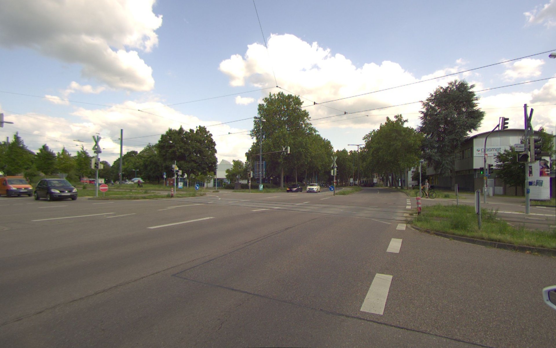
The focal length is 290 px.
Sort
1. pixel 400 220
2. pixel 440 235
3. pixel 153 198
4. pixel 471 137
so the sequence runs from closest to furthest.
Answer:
pixel 440 235
pixel 400 220
pixel 153 198
pixel 471 137

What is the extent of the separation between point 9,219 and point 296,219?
9857mm

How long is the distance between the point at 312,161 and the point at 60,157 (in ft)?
159

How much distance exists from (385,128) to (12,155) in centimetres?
5294

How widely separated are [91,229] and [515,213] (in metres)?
16.6

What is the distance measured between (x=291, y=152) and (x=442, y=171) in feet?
84.7

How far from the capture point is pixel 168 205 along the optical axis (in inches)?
590

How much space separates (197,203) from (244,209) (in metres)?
4.15

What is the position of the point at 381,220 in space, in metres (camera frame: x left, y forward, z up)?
(-3.64, 10.25, -1.52)

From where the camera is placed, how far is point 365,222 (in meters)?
9.52

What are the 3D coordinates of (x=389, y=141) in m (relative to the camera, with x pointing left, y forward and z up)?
(-19.08, 49.79, 5.71)

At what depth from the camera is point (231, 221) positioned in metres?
9.67

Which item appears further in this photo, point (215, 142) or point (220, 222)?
point (215, 142)

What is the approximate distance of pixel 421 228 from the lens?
8.29m

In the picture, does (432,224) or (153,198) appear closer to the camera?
(432,224)

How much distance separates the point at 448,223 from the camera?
7985 millimetres

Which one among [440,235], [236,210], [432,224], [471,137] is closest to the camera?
[440,235]

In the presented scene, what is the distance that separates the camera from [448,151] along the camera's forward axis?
154 feet

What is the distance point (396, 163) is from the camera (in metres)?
56.7

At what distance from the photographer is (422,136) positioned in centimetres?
4755

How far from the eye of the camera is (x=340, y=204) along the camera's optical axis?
677 inches

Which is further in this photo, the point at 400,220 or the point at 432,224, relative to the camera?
the point at 400,220

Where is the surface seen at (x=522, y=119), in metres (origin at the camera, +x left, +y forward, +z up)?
(-12.01, 14.11, 2.70)
